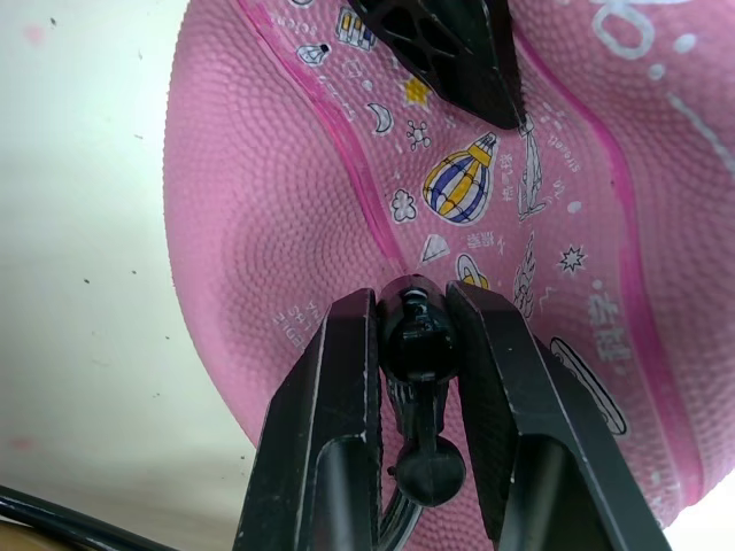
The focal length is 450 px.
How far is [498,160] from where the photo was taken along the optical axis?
12.5 centimetres

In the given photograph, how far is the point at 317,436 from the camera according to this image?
0.06m

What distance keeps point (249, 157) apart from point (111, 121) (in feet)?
0.34

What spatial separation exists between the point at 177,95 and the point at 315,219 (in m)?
0.04

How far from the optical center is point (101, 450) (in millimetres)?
173

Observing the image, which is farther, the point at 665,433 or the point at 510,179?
the point at 510,179

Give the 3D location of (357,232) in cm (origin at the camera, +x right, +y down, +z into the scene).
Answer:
(-0.3, -1.1, 12.4)

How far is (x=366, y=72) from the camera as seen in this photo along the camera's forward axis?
0.375ft

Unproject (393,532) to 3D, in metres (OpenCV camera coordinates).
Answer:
(0.005, 0.057, 0.097)

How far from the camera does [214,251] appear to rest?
0.353 feet

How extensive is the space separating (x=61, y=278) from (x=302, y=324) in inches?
4.44

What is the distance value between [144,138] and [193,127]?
8.6 cm

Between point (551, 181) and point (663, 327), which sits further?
point (551, 181)

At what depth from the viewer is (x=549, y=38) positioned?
0.09m

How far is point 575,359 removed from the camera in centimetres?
9.2

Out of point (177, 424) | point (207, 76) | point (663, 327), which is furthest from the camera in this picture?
point (177, 424)

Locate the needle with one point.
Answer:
(416, 334)

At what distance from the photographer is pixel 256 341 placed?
0.11m
